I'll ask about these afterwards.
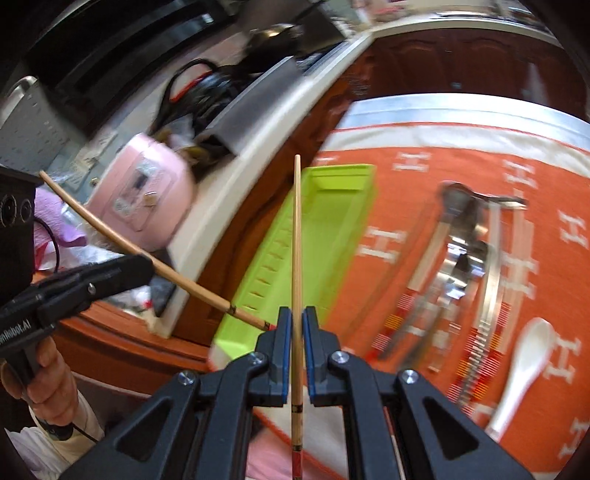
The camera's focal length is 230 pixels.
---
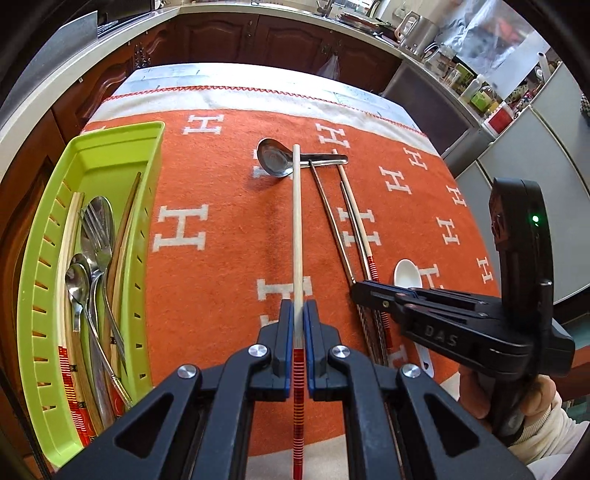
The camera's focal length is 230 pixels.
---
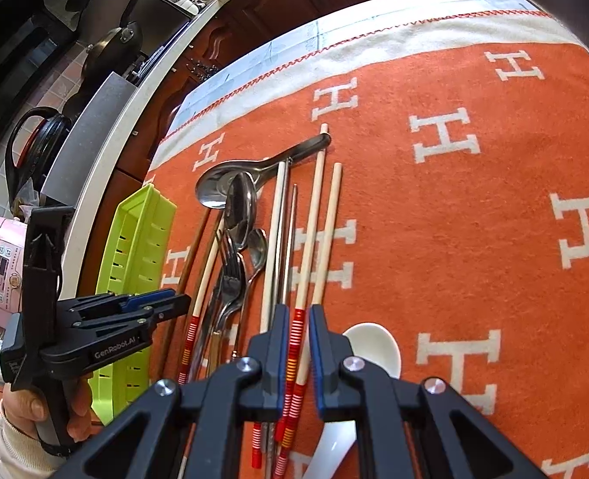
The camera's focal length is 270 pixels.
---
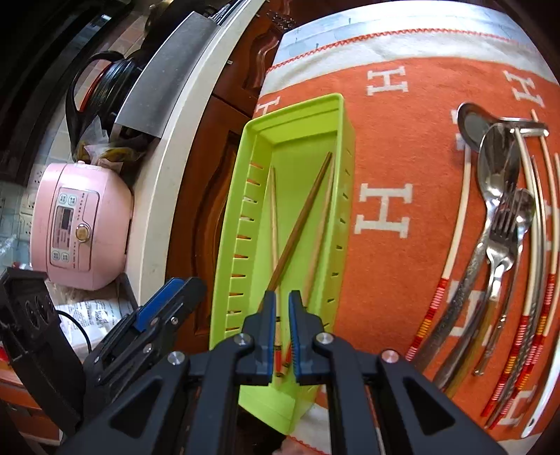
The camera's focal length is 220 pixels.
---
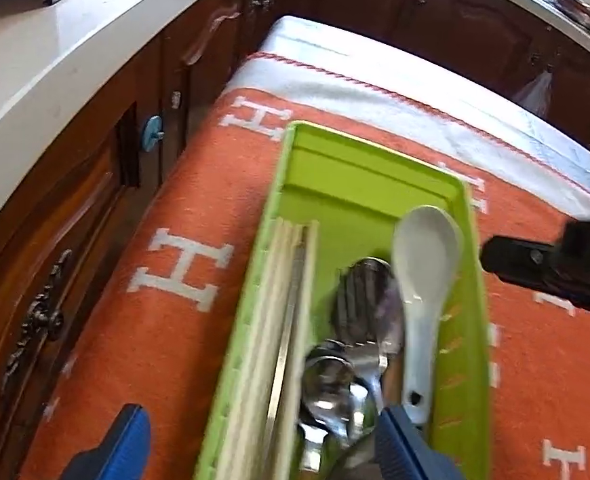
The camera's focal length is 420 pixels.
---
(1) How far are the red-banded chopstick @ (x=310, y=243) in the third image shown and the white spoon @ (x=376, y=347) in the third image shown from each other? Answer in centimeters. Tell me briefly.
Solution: Around 8.0 cm.
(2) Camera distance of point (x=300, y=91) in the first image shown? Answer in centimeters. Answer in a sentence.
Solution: Point (x=300, y=91) in the first image shown sits about 45.3 cm away.
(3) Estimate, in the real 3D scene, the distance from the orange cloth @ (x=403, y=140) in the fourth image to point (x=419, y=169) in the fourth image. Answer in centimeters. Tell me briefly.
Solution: Roughly 3.2 cm.
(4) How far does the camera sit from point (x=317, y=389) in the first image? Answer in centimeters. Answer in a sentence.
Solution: Its depth is about 6.9 cm.
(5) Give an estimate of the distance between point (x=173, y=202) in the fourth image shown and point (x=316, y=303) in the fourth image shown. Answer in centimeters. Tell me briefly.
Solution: About 23.5 cm apart.
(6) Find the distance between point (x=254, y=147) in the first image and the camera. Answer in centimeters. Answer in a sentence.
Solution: I'd estimate 39.5 cm.
